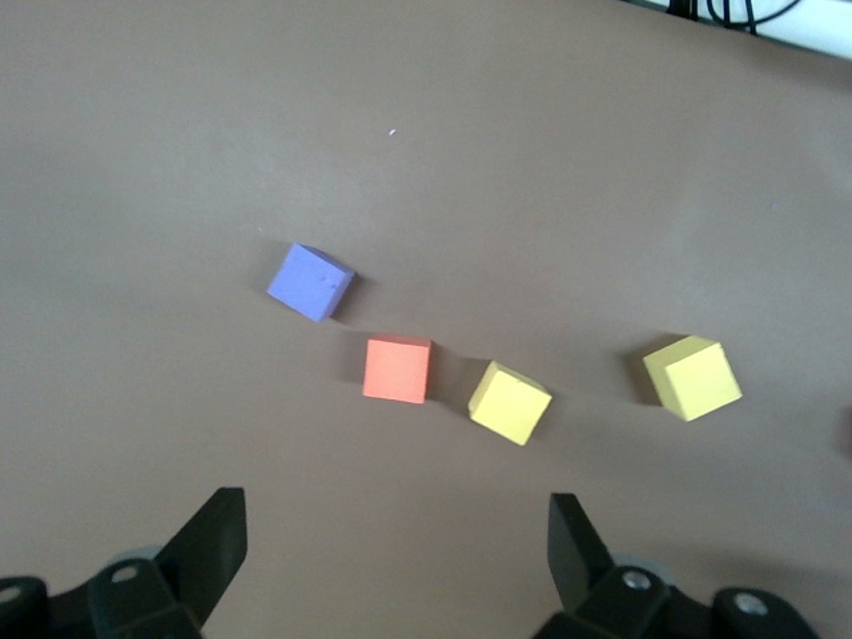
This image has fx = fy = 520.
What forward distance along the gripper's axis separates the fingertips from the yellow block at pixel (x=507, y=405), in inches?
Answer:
14.3 in
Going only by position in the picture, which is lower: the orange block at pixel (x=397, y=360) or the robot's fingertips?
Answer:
the robot's fingertips
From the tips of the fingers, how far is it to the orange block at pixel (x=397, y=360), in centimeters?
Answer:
36.5 cm
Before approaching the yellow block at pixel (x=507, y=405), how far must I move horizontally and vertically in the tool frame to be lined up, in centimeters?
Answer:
right 8.9 cm, then down 5.2 cm
